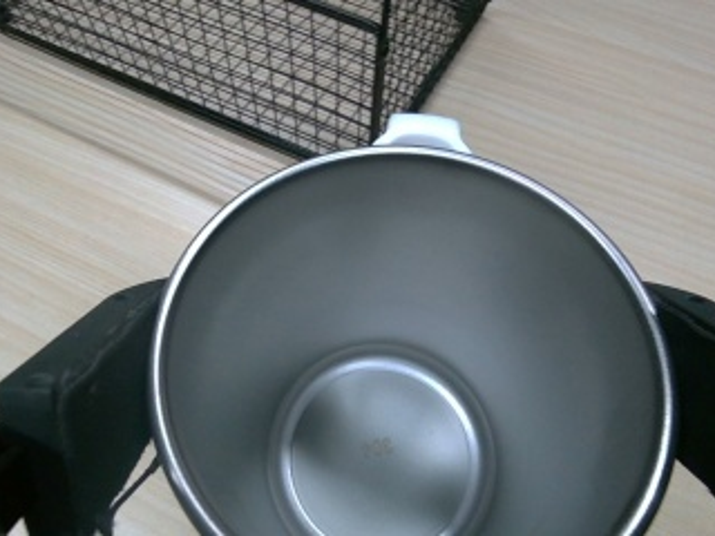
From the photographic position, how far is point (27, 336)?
228mm

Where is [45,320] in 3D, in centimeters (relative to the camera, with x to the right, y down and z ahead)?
(-15.0, 2.5, 23.3)

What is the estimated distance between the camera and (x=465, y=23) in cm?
35.4

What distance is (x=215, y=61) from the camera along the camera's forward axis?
0.330 m

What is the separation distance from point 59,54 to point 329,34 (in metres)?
0.187

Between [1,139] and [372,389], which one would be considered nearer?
[372,389]

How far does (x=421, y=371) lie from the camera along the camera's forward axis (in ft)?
0.362

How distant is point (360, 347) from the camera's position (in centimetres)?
11.0

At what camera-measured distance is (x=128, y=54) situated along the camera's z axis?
1.091 feet

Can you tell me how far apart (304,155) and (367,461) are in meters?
0.217

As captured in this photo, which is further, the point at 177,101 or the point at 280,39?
the point at 280,39

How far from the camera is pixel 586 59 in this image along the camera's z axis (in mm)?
354

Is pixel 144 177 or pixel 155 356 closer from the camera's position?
pixel 155 356

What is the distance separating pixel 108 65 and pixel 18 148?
79 millimetres

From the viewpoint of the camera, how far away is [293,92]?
12.54 inches

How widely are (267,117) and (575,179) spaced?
0.194 meters

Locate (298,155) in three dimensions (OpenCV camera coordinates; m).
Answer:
(-0.035, -0.067, 0.290)
